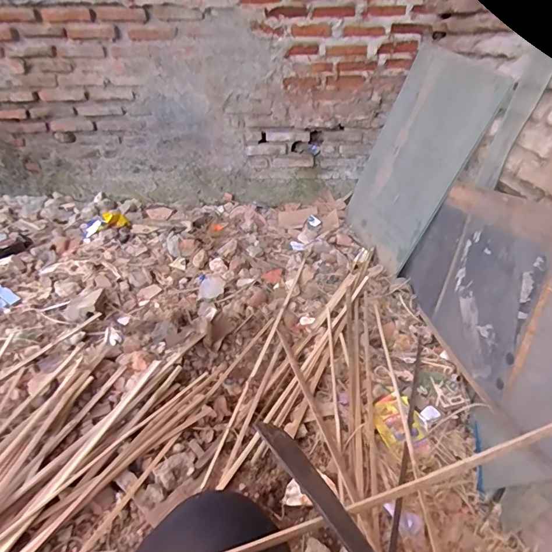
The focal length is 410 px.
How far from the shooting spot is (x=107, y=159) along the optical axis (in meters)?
2.08

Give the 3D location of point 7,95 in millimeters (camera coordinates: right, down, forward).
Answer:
(-1303, -877, 2004)

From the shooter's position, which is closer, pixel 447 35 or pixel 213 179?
pixel 447 35

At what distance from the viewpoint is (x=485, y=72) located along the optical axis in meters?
1.26

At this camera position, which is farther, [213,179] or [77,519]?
[213,179]

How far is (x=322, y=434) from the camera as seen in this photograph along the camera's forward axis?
0.97m

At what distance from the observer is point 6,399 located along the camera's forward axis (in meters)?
1.03

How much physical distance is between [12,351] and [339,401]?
933 mm

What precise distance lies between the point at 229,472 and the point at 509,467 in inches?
23.09

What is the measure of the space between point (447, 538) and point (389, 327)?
630mm

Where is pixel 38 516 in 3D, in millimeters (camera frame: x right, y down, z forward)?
(-448, 453, 779)

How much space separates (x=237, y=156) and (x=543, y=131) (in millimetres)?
1323

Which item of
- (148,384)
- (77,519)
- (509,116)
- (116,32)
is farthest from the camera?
(116,32)

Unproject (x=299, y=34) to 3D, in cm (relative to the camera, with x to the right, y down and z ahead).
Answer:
(10.2, -104.4, 178.3)

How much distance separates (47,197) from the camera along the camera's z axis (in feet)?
6.85

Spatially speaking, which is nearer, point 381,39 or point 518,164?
point 518,164

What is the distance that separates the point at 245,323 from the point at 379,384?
1.542 ft

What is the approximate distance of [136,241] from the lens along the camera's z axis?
1823 millimetres

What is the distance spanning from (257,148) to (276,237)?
1.558 ft

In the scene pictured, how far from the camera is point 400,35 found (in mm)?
1745

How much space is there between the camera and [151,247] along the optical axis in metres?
1.75

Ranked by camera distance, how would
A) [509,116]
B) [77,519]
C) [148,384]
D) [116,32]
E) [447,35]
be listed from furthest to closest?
[116,32], [447,35], [509,116], [148,384], [77,519]

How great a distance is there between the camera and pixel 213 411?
1043 mm
